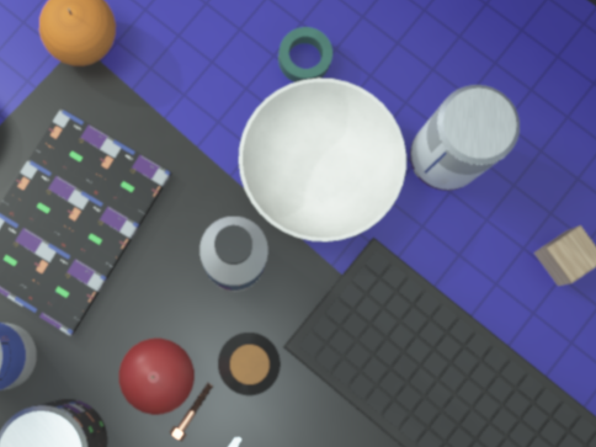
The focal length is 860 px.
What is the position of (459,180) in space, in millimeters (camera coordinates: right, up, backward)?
(140, 38, -770)

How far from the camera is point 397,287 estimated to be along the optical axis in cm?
79.0

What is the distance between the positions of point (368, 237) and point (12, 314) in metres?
0.337

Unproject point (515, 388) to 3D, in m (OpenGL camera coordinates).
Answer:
(0.191, -0.146, -0.784)

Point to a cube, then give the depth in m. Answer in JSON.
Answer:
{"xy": [569, 256], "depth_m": 0.783}

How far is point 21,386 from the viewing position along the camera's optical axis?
76.8cm

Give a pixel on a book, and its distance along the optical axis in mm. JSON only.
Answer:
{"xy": [65, 221], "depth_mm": 781}

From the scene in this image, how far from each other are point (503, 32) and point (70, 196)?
0.440m

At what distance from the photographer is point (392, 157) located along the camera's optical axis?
793mm

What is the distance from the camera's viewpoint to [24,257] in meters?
0.773

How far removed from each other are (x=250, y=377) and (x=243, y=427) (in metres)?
0.136

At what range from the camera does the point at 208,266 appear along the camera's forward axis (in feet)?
2.298

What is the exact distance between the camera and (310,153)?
2.676ft

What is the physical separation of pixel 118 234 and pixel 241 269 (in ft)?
0.501

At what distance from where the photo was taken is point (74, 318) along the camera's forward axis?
768 mm

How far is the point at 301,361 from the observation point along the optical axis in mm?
776
